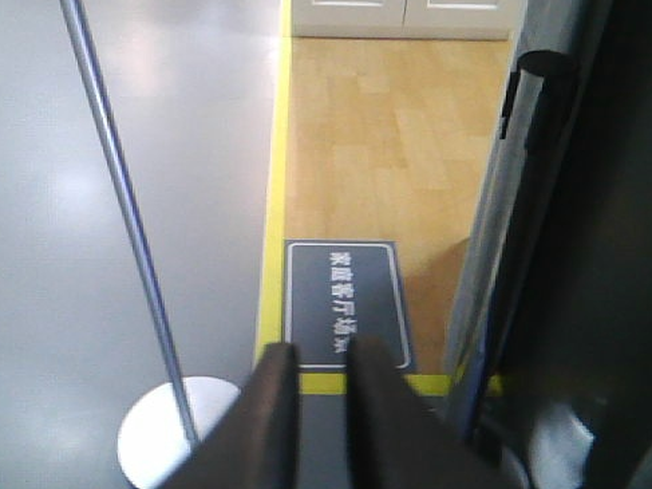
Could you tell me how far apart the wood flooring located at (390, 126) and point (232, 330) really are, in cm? 103.7 cm.
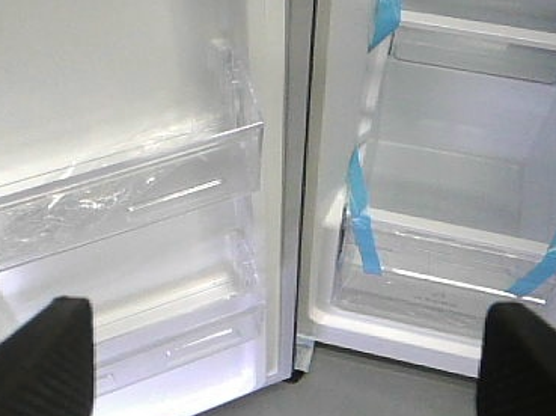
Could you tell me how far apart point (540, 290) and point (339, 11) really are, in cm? 54.3 cm.
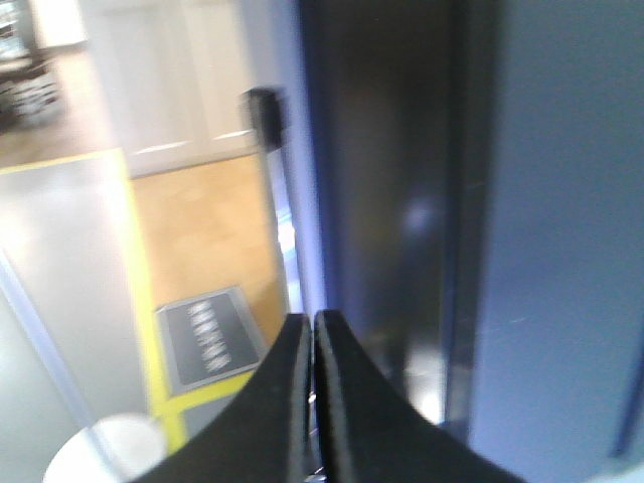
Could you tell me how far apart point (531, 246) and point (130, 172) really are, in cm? 258.1 cm.
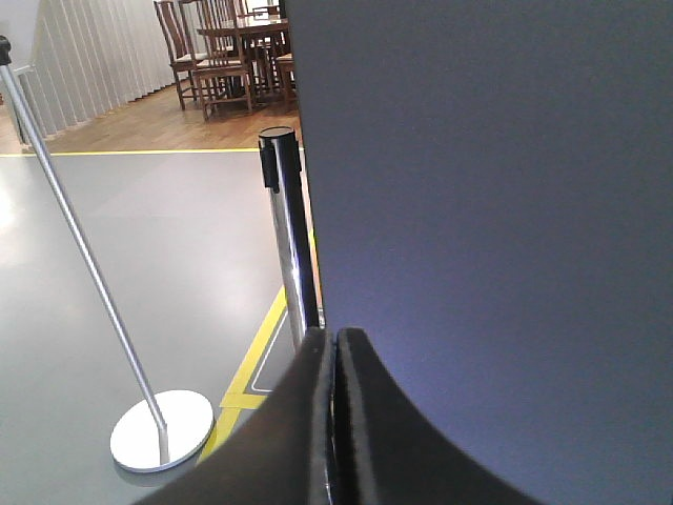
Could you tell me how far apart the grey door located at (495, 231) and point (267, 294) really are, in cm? 163.8 cm.
